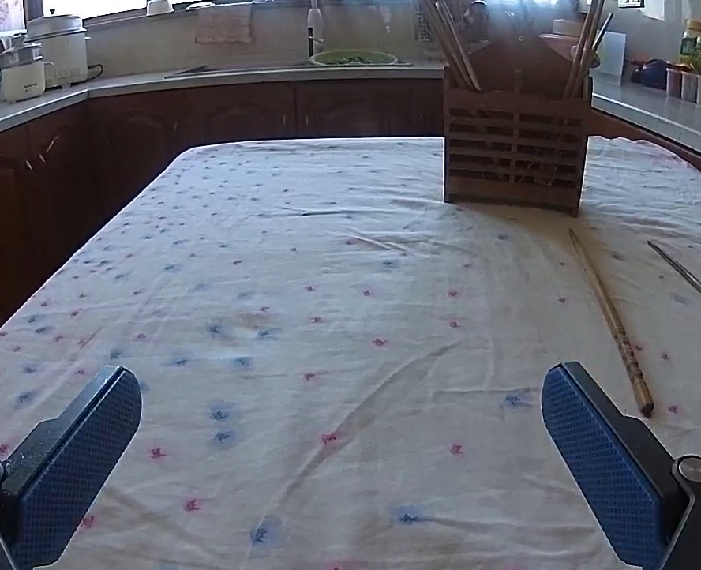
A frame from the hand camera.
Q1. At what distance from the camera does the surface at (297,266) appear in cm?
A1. 36.5

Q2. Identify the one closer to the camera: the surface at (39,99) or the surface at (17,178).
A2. surface at (17,178)

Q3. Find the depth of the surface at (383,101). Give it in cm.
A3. 141.2

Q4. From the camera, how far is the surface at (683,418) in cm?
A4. 20.5

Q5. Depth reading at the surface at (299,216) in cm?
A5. 45.4

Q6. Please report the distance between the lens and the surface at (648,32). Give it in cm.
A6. 135.7

